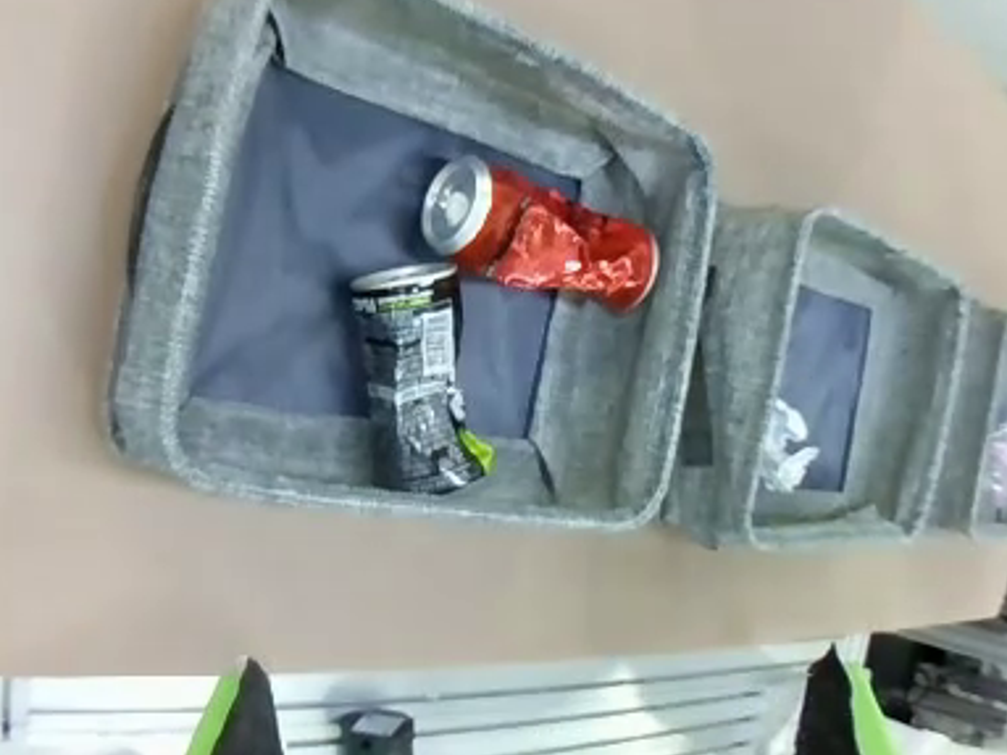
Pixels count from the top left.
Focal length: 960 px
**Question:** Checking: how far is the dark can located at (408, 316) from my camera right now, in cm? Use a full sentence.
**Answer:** The dark can located at (408, 316) is at a depth of 44.5 centimeters.

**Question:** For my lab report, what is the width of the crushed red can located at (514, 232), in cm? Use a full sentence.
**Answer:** The span of the crushed red can located at (514, 232) from edge to edge is 5.3 centimeters.

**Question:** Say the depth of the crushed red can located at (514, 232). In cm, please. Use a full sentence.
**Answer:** The z-distance from the camera to the crushed red can located at (514, 232) is 45.9 centimeters.

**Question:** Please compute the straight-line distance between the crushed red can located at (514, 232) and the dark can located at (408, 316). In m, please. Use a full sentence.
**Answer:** The straight-line distance between the crushed red can located at (514, 232) and the dark can located at (408, 316) is 0.068 meters.

